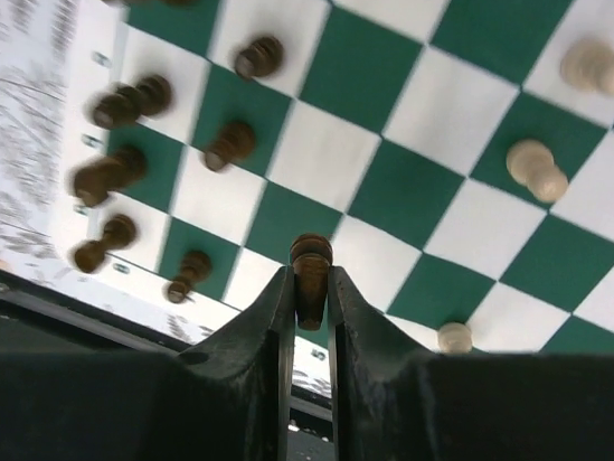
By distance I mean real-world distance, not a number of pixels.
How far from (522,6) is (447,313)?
129mm

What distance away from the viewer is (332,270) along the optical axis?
0.141 m

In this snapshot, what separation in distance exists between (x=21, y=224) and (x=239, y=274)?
0.119 metres

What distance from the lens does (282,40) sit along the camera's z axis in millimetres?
162

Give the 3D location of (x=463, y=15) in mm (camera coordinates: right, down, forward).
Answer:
(54, -74, 147)

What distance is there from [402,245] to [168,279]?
119 mm

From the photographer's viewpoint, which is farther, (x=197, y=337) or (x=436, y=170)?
(x=197, y=337)

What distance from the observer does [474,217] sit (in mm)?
180

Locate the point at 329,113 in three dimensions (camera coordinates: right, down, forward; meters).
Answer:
(0.009, -0.046, 0.172)

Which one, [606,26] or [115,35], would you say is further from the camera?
[115,35]

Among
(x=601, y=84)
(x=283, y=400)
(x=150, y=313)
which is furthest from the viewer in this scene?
(x=150, y=313)

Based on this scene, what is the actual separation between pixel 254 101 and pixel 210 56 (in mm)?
24

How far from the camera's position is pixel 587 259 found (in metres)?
0.179

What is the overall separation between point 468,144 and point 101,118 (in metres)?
0.133

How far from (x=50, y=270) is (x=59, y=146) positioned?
75mm

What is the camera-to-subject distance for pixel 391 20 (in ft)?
0.500

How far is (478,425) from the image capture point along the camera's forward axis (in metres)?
0.030

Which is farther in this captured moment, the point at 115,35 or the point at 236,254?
the point at 236,254

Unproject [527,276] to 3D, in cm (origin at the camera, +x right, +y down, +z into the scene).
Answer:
(9.6, 2.0, 18.8)

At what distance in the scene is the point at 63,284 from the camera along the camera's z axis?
242 millimetres

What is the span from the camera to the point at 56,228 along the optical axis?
8.86 inches

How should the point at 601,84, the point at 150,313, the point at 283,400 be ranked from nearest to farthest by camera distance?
the point at 283,400 < the point at 601,84 < the point at 150,313

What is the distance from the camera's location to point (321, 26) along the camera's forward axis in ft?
0.518
